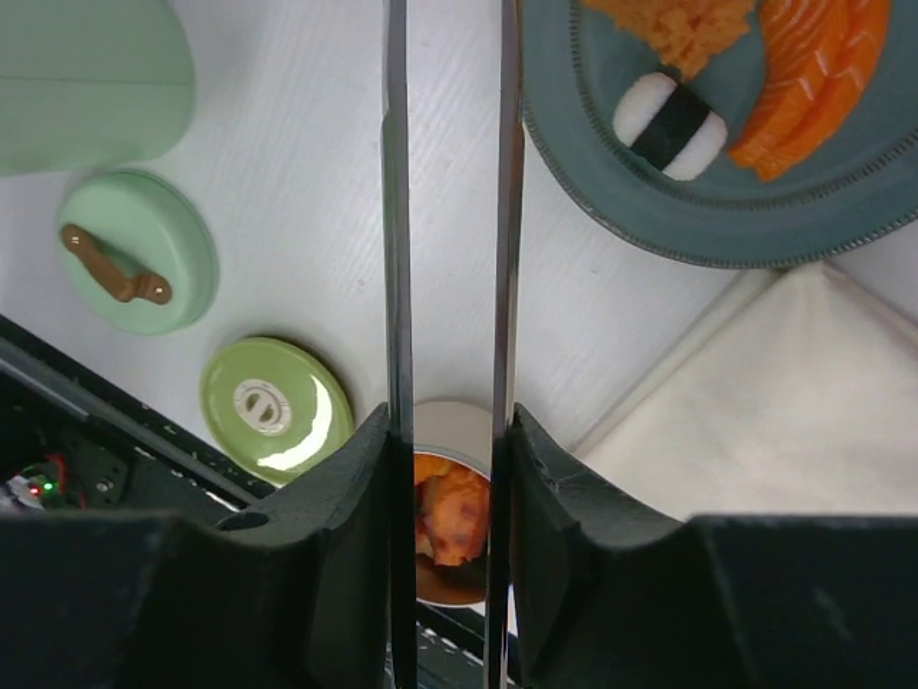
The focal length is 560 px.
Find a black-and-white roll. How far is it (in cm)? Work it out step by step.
Position in the image: (664, 122)
Edges: (624, 95), (714, 158)
Size in the image = √((714 - 624)² + (158 - 95)²) = 110 px
Real size ≈ 4.8 cm
Distance from the camera = focal length · real size / size in the image = 560 · 4.8 / 110 = 24.4 cm
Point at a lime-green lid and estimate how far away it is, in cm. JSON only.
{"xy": [276, 408], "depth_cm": 38.5}
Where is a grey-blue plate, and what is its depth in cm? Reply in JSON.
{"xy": [852, 194], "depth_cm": 25.0}
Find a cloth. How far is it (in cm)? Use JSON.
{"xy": [789, 416], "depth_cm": 29.7}
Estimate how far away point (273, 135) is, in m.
0.321
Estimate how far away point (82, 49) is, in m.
0.252
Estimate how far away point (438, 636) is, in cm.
45.4
